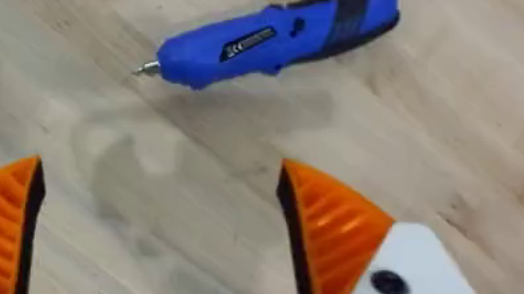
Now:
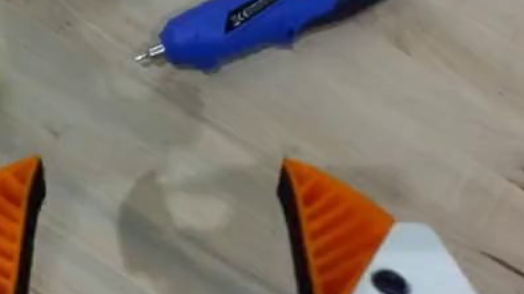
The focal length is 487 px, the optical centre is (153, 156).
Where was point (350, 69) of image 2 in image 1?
[324, 102]
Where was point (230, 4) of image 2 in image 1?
[227, 35]
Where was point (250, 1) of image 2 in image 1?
[246, 35]
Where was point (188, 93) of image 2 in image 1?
[175, 106]
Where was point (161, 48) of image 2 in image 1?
[157, 64]
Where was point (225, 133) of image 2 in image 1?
[204, 147]
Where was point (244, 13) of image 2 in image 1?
[238, 46]
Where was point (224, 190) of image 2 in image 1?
[197, 198]
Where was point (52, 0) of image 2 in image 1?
out of view
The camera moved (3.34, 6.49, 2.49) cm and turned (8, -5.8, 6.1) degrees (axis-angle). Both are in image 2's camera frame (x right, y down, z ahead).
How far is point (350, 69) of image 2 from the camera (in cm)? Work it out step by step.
Same point in image 1: (324, 102)
Lens distortion: small
Without the rotation = (324, 102) rotated by (-8, 5.8, -6.1) degrees = (376, 148)
Disparity in y = 148 − 69 = 79 px
Pixels from centre = 148 − 156 = -8 px
Depth = (focal length × move down − pixels from centre × move ahead) / disparity = (487 × 6.49 − (-8) × 2.49) / 79 = (3160.63 − (-19.92)) / 79 = 3180.55 / 79 = 40.3 cm
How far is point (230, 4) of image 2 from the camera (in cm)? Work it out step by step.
Same point in image 1: (227, 35)
Lens distortion: small
Without the rotation = (227, 35) rotated by (-8, 5.8, -6.1) degrees = (266, 94)
Disparity in y = 94 − 4 = 90 px
Pixels from centre = 94 − 156 = -62 px
Depth = (focal length × move down − pixels from centre × move ahead) / disparity = (487 × 6.49 − (-62) × 2.49) / 90 = (3160.63 − (-154.38)) / 90 = 3315.01 / 90 = 36.8 cm
